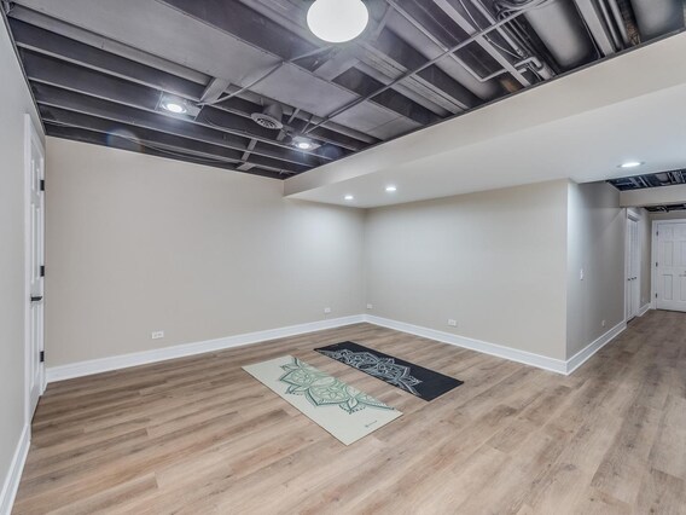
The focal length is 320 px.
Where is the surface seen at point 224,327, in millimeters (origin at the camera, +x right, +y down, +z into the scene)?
(-1773, 1033, 4777)

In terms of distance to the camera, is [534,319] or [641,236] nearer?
[534,319]

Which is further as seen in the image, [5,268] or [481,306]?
[481,306]

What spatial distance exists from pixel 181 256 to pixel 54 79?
2.42m

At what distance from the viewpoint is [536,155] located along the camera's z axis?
9.97 ft

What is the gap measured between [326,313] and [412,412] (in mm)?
3289

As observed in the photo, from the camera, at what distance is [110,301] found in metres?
3.84

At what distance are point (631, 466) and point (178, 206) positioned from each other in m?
5.15

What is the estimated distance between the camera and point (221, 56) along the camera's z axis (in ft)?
6.75

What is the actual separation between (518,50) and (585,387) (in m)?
3.48

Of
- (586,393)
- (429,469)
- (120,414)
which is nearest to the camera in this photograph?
(429,469)

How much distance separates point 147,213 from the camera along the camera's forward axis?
4.08 metres

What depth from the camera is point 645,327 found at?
20.8ft

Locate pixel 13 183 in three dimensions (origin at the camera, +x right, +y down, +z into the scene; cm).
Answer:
(-206, -46, 199)

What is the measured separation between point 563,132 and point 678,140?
953 mm

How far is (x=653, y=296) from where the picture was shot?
8330 mm

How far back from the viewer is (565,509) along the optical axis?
1895 millimetres

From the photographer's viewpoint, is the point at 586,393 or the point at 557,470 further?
the point at 586,393

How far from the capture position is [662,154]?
2.87 meters

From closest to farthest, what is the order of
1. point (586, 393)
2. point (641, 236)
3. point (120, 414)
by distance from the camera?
point (120, 414), point (586, 393), point (641, 236)

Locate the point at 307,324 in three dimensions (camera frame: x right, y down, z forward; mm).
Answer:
(-643, 1200, 5772)

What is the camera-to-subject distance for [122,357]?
12.8 ft

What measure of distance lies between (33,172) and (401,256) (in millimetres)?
4989
